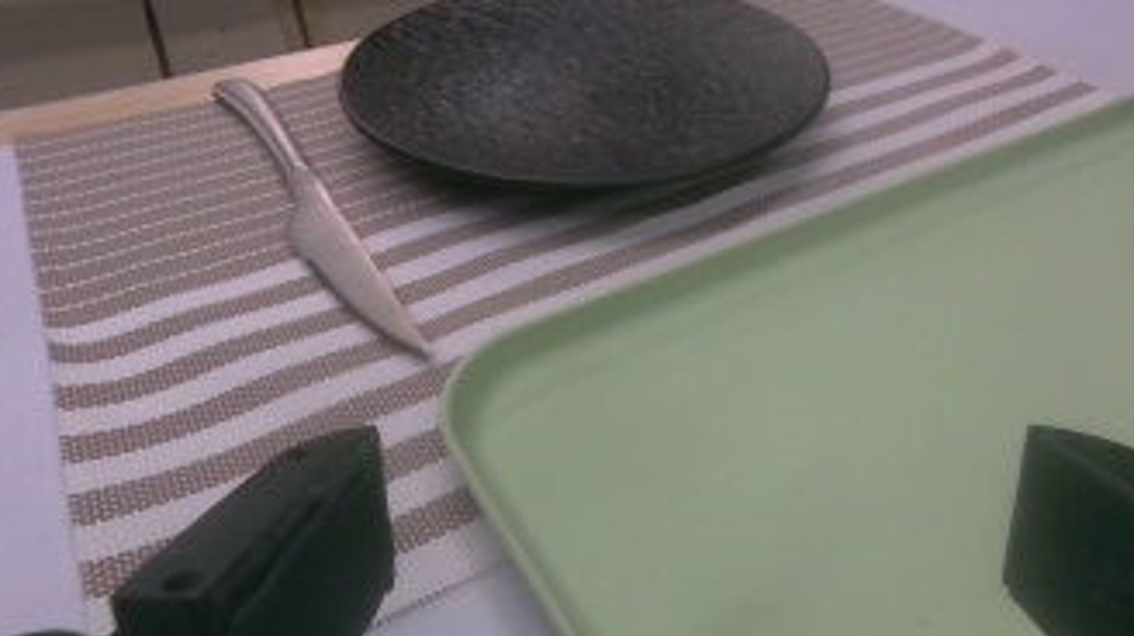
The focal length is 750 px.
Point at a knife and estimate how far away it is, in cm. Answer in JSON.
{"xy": [323, 236], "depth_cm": 26.8}
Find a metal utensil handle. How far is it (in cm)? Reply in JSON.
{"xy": [236, 95], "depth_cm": 34.2}
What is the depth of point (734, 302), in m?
0.243
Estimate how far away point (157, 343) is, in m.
0.228
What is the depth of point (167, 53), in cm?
102.9
